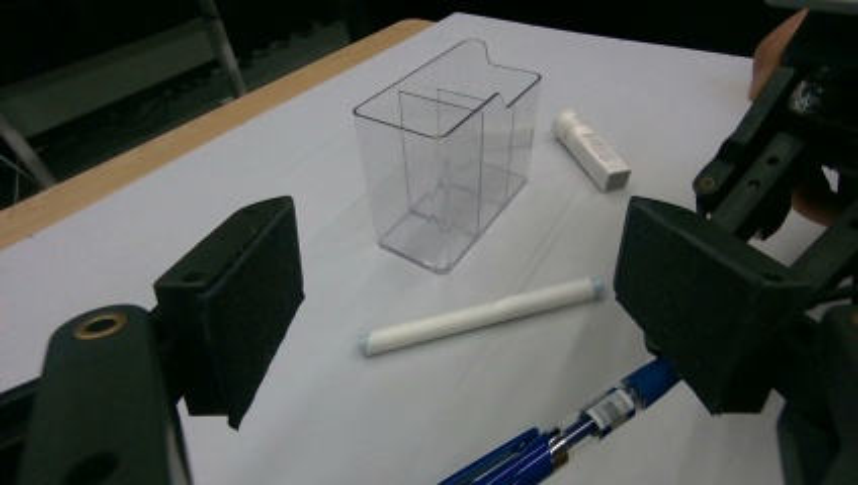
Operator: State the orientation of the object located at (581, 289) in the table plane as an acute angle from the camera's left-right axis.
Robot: approx. 14 degrees
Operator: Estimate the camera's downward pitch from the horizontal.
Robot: approx. 44 degrees
